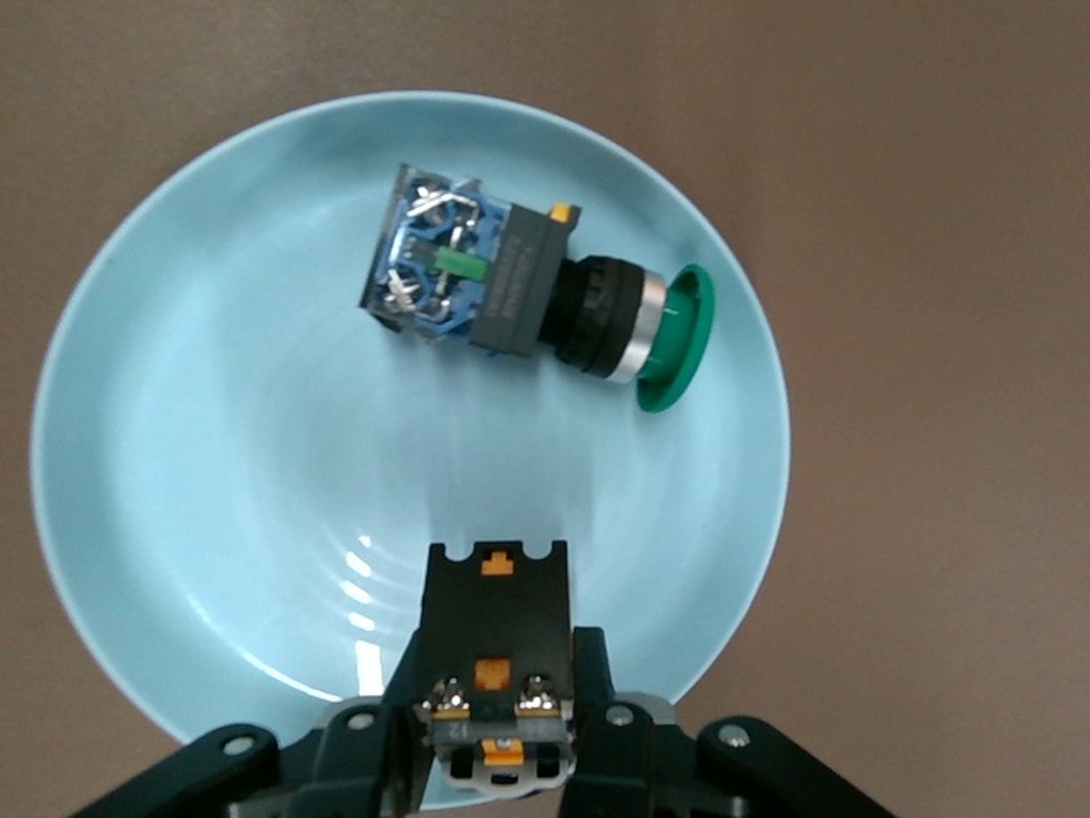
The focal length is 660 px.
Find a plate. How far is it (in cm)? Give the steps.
Location: (256, 455)
Edge pixels: (33, 450), (780, 369)
Apparent size = √((780 - 33)² + (450 - 369)²) = 751 px
Real size ≈ 17.8 cm
Depth = focal length × real size / apparent size = 660 × 17.8 / 751 = 15.6 cm
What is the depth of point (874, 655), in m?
0.223
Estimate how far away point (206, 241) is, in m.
0.153
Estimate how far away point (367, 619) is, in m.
0.185
